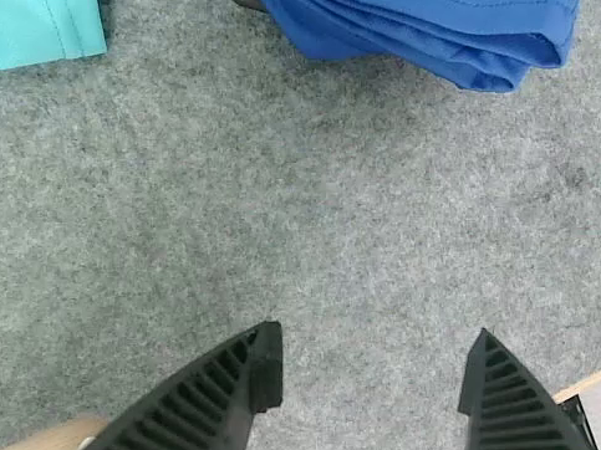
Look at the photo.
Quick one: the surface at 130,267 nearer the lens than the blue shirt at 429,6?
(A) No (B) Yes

(A) No

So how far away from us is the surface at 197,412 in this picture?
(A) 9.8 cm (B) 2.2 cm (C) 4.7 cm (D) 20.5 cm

(A) 9.8 cm

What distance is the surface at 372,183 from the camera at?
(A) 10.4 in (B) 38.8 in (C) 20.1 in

(A) 10.4 in

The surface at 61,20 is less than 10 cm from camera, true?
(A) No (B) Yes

(A) No

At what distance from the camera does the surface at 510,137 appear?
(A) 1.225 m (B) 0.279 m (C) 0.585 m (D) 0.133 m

(B) 0.279 m

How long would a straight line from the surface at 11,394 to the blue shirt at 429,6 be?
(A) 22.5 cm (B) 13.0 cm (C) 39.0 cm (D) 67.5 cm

(A) 22.5 cm

